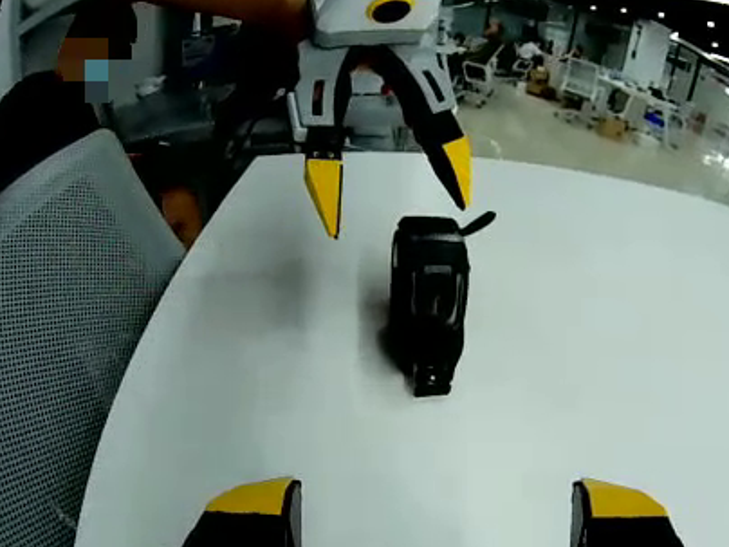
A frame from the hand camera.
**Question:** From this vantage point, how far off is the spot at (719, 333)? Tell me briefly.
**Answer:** Roughly 0.259 meters from the viewpoint.

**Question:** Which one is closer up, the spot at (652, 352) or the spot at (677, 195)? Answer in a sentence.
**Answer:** The spot at (652, 352) is closer.

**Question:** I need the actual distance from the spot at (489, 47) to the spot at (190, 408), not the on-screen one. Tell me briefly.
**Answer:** Looks like 4.673 meters.

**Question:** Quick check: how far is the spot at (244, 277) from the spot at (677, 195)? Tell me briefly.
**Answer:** About 0.755 meters, straight-line.

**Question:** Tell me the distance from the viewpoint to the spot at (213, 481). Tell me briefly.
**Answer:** Around 0.182 meters.

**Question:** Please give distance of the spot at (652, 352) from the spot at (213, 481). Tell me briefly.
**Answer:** roughly 0.337 meters

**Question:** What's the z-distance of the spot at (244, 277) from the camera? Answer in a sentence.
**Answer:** It's 0.326 meters away.

